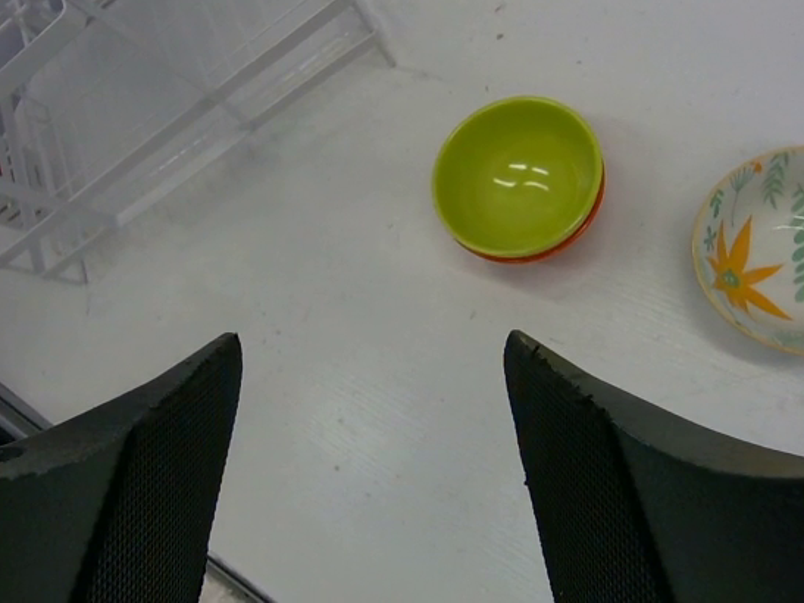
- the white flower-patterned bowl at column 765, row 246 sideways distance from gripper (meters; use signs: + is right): 0.247
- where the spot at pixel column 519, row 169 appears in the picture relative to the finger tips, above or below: above
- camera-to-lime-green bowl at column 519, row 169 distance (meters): 0.412
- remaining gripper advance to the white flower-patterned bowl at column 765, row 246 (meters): 0.158
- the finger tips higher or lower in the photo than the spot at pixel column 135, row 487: higher
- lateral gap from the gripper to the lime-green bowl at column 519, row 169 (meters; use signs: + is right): 0.101
